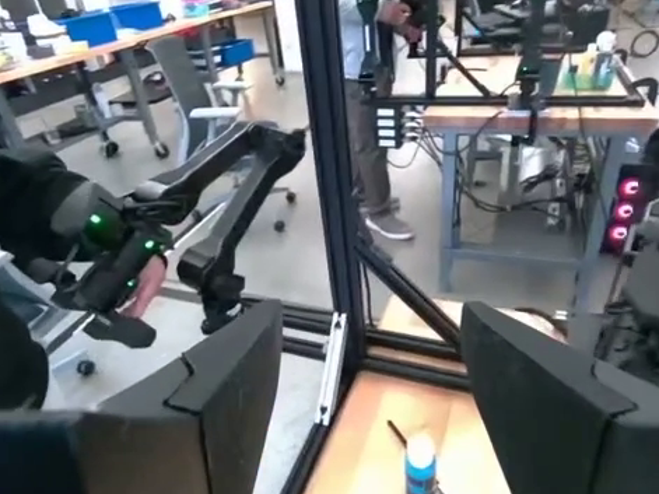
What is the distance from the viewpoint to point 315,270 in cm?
236.6

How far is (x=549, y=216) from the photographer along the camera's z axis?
6.964 feet

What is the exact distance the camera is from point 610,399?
0.202 ft

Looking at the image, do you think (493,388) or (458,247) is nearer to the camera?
(493,388)

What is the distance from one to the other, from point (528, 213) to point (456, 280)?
0.520 m

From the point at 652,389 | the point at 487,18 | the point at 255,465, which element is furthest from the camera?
the point at 487,18

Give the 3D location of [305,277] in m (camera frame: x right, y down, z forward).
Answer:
(-0.121, 0.156, 2.327)

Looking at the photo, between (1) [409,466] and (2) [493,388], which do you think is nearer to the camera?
(2) [493,388]

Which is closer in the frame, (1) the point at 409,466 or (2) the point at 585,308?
(1) the point at 409,466

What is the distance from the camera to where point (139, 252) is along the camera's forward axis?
520 millimetres

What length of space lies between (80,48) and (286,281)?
2.546 metres

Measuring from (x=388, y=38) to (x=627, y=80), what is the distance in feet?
3.145

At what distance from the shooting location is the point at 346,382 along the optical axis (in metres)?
0.676

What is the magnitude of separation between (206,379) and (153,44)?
8.705 ft

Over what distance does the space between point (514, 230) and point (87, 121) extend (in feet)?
11.136

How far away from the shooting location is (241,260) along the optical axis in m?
2.525

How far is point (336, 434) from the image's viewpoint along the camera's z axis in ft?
2.001

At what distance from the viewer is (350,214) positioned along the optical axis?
0.561 meters

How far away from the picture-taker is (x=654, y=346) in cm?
36.6

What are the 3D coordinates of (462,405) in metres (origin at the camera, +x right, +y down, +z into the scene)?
(0.183, 0.218, 0.624)

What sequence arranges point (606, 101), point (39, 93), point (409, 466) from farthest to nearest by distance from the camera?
point (39, 93) → point (606, 101) → point (409, 466)

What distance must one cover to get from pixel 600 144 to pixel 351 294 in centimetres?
148.5

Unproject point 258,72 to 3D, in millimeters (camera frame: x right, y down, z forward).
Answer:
(-912, -2237, 5787)
